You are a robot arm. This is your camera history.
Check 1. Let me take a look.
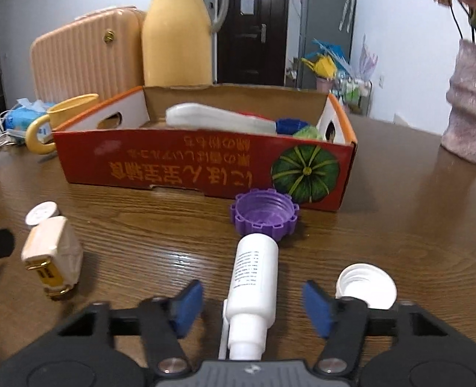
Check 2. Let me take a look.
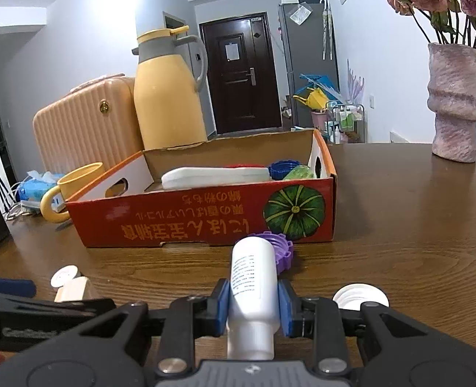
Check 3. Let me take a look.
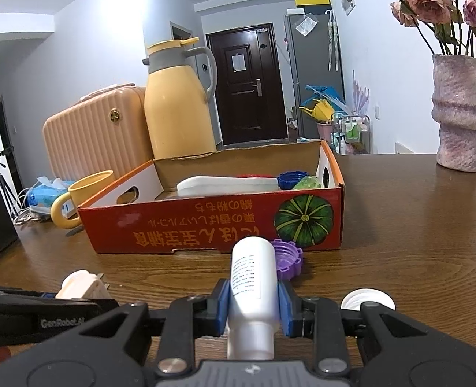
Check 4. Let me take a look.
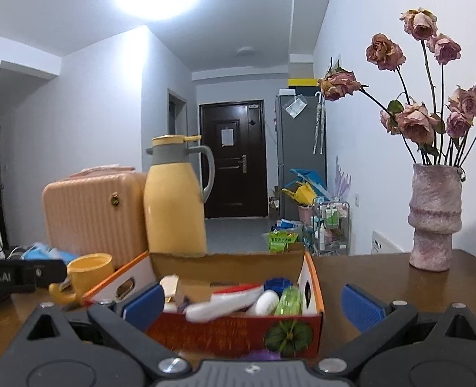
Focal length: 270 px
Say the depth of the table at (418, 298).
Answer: Approximately 38.7 cm
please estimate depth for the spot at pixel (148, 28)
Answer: Approximately 276.6 cm
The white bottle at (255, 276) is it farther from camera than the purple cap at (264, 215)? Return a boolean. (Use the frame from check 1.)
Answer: False
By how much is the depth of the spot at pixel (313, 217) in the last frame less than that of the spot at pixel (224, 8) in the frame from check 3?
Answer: 155.9 cm
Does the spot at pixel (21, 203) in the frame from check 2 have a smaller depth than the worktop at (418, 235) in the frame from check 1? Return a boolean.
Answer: False
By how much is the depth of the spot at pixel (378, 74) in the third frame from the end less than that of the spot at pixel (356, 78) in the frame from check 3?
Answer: 70.2 cm
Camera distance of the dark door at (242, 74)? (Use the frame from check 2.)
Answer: Approximately 436.9 cm
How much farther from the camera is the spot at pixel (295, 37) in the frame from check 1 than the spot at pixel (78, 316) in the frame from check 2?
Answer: 371.5 cm
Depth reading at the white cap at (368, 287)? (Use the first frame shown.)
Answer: Approximately 15.4 cm
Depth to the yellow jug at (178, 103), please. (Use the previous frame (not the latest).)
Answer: Approximately 52.0 cm
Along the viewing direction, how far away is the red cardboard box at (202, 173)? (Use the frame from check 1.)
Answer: Approximately 25.1 cm
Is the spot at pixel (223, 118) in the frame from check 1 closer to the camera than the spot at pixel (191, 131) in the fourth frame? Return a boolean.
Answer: True
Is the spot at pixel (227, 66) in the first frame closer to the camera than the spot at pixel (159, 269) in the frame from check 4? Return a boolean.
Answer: False
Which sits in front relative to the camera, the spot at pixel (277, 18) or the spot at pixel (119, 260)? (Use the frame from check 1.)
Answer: The spot at pixel (119, 260)
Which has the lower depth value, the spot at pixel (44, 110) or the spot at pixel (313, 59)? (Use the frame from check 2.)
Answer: The spot at pixel (44, 110)
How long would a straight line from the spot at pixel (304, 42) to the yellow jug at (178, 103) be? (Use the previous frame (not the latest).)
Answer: Approximately 268.5 cm
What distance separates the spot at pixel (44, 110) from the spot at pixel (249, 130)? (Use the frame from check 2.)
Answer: Approximately 435.7 cm
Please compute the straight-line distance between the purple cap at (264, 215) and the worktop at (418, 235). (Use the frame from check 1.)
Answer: Approximately 15.1 cm
